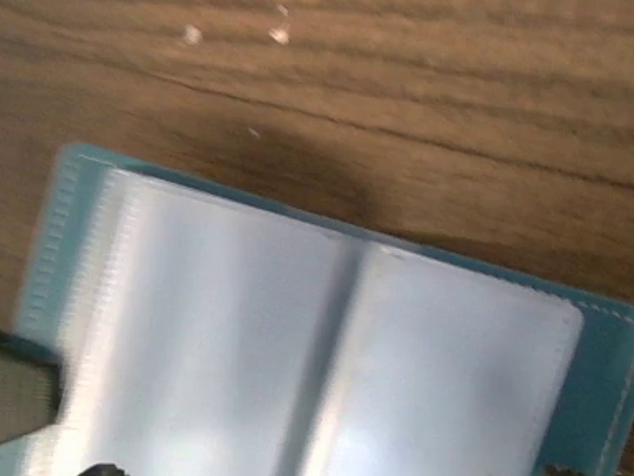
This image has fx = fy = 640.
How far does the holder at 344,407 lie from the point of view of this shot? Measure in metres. Approx. 0.159 m
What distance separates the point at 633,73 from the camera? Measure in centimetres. Approx. 15.5 cm
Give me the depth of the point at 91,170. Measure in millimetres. Approx. 157 mm
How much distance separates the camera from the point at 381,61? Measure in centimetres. Approx. 18.4 cm
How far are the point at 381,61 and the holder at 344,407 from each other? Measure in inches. Approx. 3.8 in
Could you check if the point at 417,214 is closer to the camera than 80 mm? No
